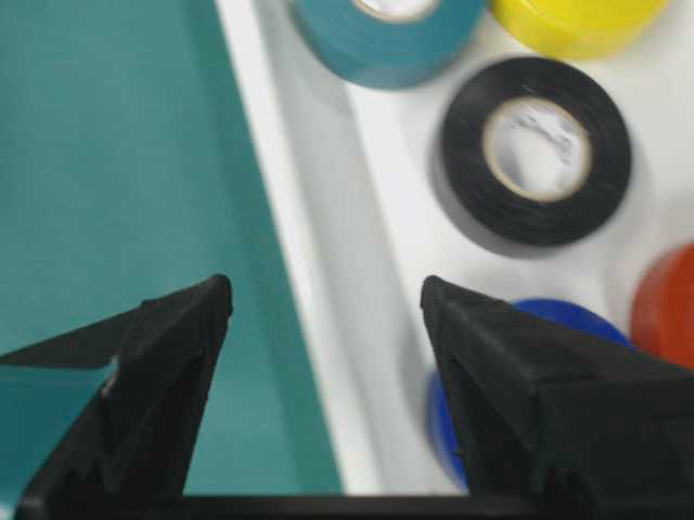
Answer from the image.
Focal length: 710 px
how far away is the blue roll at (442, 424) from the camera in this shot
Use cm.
about 22 cm
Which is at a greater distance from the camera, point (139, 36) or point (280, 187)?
point (139, 36)
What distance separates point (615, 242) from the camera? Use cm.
about 26 cm
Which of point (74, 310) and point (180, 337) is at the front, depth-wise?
point (180, 337)
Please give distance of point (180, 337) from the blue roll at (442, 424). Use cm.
about 13 cm
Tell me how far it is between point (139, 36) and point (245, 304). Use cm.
about 11 cm
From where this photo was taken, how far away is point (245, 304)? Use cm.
about 25 cm
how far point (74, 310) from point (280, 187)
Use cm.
about 9 cm
